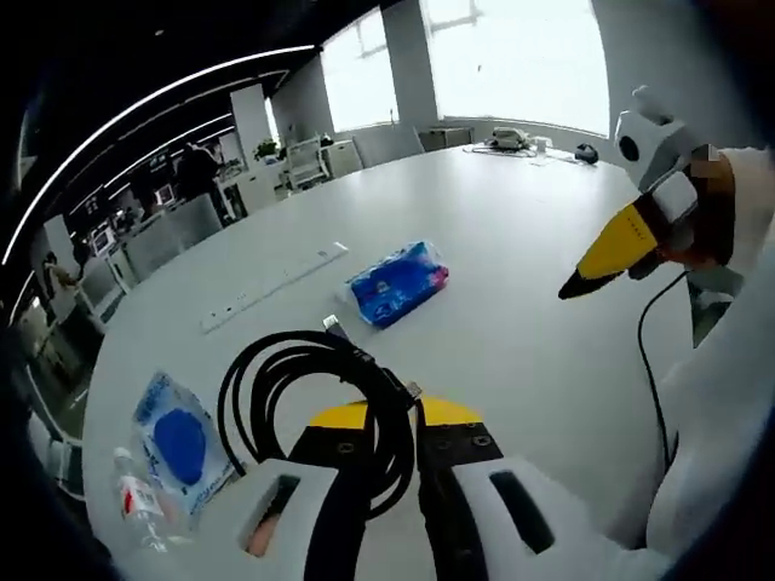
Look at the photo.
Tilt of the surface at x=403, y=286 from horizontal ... 3 deg
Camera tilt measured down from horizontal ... 38 deg
